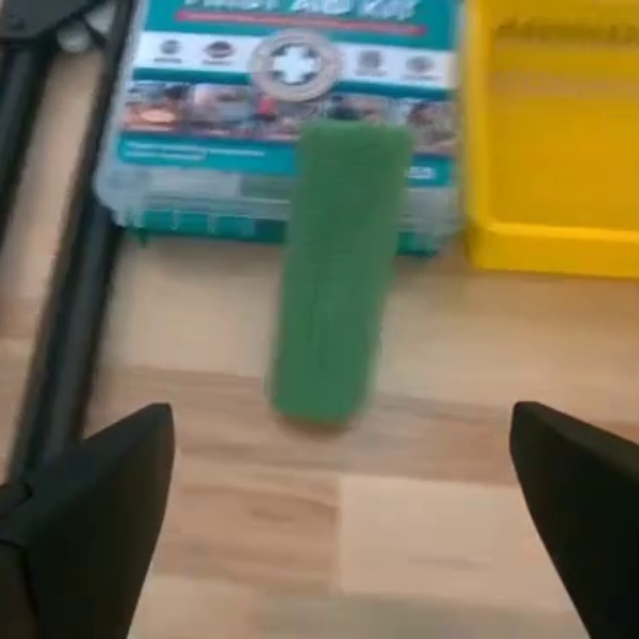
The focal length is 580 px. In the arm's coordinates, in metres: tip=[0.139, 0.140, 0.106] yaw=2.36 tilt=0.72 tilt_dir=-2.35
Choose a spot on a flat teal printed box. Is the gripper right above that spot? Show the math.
Flat teal printed box: pixel (284, 89)
Where the gripper would land: (326, 490)
Error right in the picture ≈ -0.015 m
Error up in the picture ≈ 0.151 m
Picture right, in the arm's axes = (cos(yaw), sin(yaw)) = (cos(2.36), sin(2.36)) = (-0.710, 0.704)
Picture up, in the arm's axes = (-sin(yaw), cos(yaw)) = (-0.704, -0.710)
Move = error right × picture right + error up × picture up = -0.015 × (-0.710, 0.704) + 0.151 × (-0.704, -0.710) = (-0.096, -0.118) m
New position = tip + move = (0.139, 0.140) + (-0.096, -0.118) = (0.043, 0.022) m
Distance to move = √((-0.096)² + (-0.118)²) = 0.152 m
Lined up (within 0.02 m)? 0.152 ≥ 0.02, so no
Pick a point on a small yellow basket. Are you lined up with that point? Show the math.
Small yellow basket: pixel (632, 151)
Where the gripper would land: (326, 490)
Error right in the picture ≈ 0.147 m
Error up in the picture ≈ 0.150 m
Picture right, in the arm's axes = (cos(yaw), sin(yaw)) = (cos(2.36), sin(2.36)) = (-0.710, 0.704)
Picture up, in the arm's axes = (-sin(yaw), cos(yaw)) = (-0.704, -0.710)
Move = error right × picture right + error up × picture up = 0.147 × (-0.710, 0.704) + 0.150 × (-0.704, -0.710) = (-0.210, -0.003) m
New position = tip + move = (0.139, 0.140) + (-0.210, -0.003) = (-0.071, 0.137) m
Distance to move = √((-0.210)² + (-0.003)²) = 0.210 m
Lined up (within 0.02 m)? 0.210 ≥ 0.02, so no
